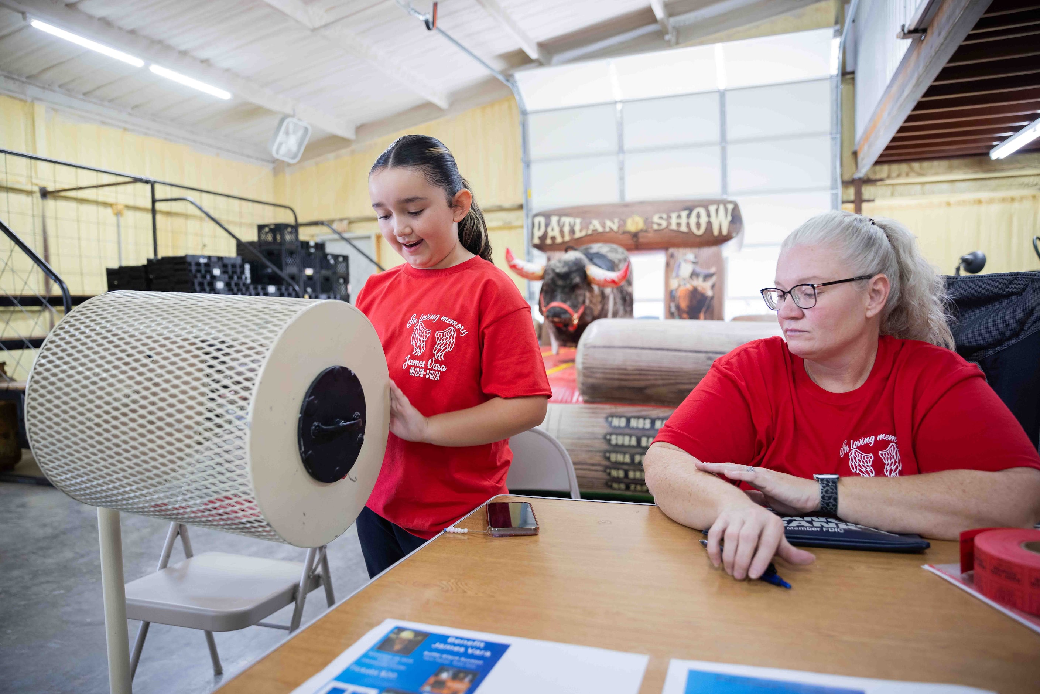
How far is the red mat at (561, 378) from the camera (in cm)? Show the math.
Edge pixels: (561, 346), (568, 403)
True size parallel to the image plane ≈ 29.2 cm
Apparent size = √((568 − 561)² + (403 − 346)²) = 57 px
Focal length ≈ 620 px
Distance from the camera = focal length × true size / apparent size = 620 × 29.2 / 57 = 317.6 cm
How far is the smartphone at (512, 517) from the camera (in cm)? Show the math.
Edge pixels: (488, 522), (537, 522)
True size parallel to the image plane ≈ 7.8 cm
Apparent size = 537 − 488 = 49 px
Distance from the camera = focal length × true size / apparent size = 620 × 7.8 / 49 = 98.7 cm
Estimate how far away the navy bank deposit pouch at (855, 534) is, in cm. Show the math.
Edge pixels: (784, 531), (926, 540)
True size parallel to the image plane ≈ 19.7 cm
Apparent size = √((926 − 784)² + (540 − 531)²) = 142 px
Distance from the camera = focal length × true size / apparent size = 620 × 19.7 / 142 = 86.0 cm
